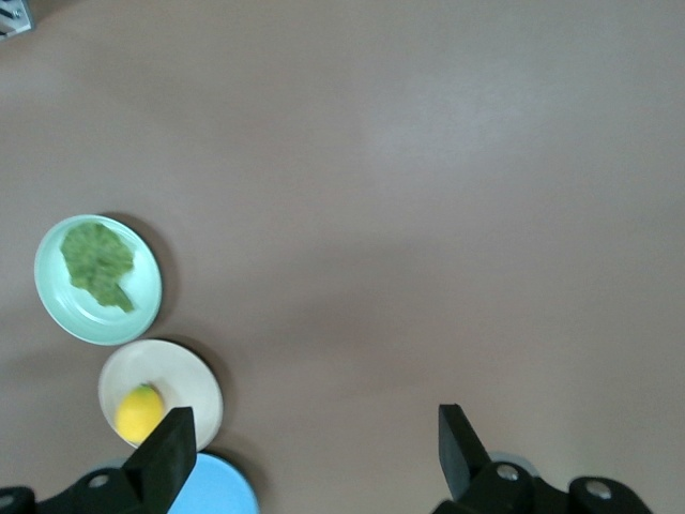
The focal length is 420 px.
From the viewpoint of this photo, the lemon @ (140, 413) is 61.8 centimeters away.
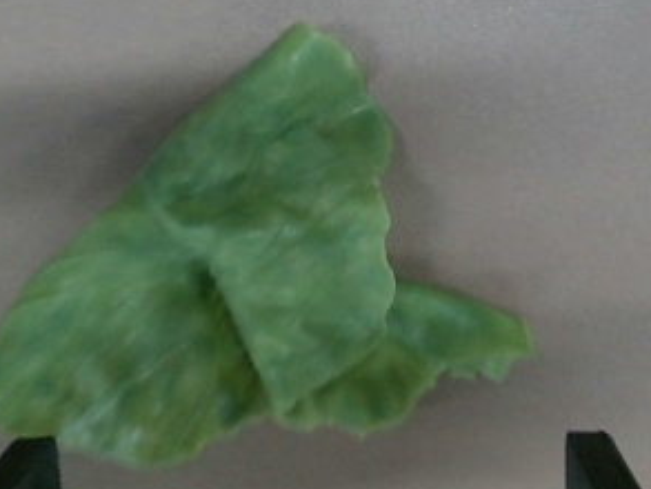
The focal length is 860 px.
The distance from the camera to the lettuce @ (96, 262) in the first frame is 61.4 centimeters.
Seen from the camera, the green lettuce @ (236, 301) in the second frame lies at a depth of 21.9 centimeters.
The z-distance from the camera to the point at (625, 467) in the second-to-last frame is 61.3 centimeters.
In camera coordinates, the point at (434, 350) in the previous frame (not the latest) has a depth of 60.6 centimeters.
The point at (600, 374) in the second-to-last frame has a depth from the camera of 58.9 centimeters.
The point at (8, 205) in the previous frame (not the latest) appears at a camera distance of 62.4 centimeters.
